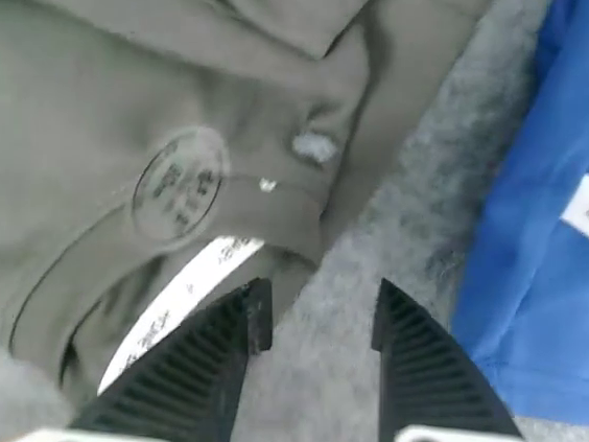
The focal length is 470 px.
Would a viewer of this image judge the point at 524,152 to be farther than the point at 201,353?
Yes

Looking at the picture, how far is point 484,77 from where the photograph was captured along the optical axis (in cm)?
14.6

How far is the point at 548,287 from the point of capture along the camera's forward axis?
13.9cm

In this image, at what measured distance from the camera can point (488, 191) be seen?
0.519 feet

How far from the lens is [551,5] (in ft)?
0.439

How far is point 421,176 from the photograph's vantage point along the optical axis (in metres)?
0.155

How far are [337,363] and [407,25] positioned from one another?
0.383 feet

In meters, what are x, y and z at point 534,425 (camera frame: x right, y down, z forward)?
(0.095, 0.081, 0.190)

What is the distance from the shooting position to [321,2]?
13.4cm

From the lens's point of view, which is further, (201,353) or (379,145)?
(379,145)

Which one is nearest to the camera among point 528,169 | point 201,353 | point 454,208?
point 201,353

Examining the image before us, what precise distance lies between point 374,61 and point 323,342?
3.84 inches

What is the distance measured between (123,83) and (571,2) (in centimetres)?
12.4

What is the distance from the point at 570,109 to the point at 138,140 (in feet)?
0.379

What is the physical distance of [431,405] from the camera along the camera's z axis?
3.39 inches

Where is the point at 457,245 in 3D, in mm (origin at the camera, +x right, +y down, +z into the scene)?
(56, 8, 163)

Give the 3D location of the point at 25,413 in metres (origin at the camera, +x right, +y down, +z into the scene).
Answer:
(-0.098, 0.070, 0.174)

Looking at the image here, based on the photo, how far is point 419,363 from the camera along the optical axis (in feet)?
0.320

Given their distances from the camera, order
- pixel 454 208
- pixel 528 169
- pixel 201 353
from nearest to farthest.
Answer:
pixel 201 353, pixel 528 169, pixel 454 208

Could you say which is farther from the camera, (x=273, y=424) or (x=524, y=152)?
(x=273, y=424)

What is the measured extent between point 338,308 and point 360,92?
0.074 metres

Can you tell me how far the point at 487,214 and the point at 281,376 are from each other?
92mm

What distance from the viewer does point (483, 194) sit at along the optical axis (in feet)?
0.520
